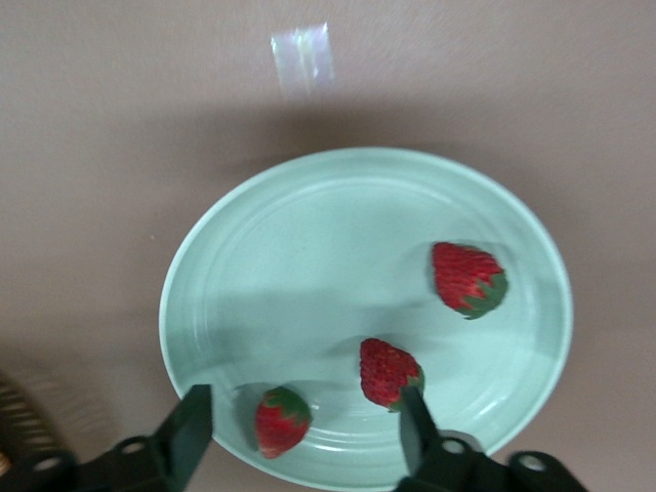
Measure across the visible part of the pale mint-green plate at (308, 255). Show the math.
Actual span ≈ 19.3 cm
Edge pixels: (174, 384), (556, 248)
Span in the image = √((556 - 174)² + (384 - 248)²) = 405 px
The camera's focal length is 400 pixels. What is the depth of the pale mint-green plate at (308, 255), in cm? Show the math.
Distance from the camera = focal length × actual span / span in the image = 400 × 19.3 / 405 = 19.1 cm
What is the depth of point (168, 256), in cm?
20.4
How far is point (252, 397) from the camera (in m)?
0.223
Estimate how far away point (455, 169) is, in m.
0.159
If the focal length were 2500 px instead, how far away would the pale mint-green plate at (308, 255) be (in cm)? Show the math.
Distance from the camera = focal length × actual span / span in the image = 2500 × 19.3 / 405 = 119.1 cm
